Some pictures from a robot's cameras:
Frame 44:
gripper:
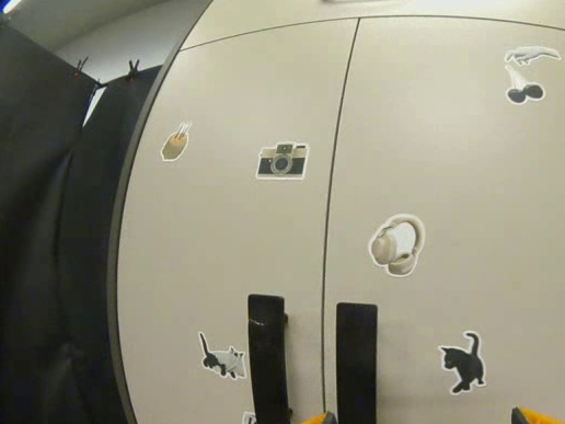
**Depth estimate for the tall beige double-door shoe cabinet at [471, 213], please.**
Approx. 10.1 inches

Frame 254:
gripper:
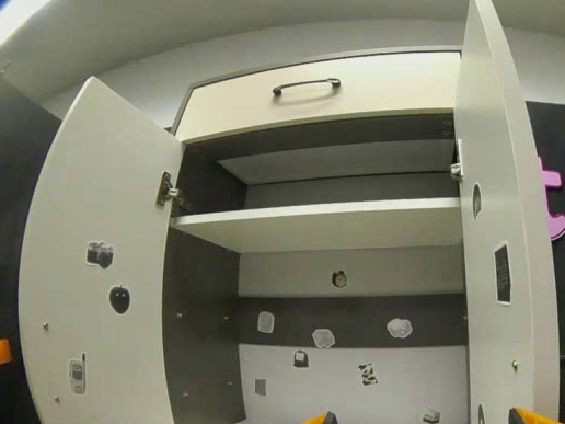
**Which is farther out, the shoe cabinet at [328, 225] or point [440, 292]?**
Point [440, 292]

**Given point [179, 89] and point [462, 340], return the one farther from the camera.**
Point [179, 89]

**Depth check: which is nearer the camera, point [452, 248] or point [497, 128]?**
Point [497, 128]

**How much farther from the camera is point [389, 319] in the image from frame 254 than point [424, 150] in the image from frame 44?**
17.0 inches

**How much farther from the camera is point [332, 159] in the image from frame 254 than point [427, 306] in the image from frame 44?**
18.8 inches

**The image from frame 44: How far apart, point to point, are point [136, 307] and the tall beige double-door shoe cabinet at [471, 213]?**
Approx. 14.8 inches

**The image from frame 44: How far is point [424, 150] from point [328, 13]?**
Approx. 10.8 inches

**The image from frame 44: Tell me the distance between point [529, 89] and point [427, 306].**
Approx. 10.3 inches

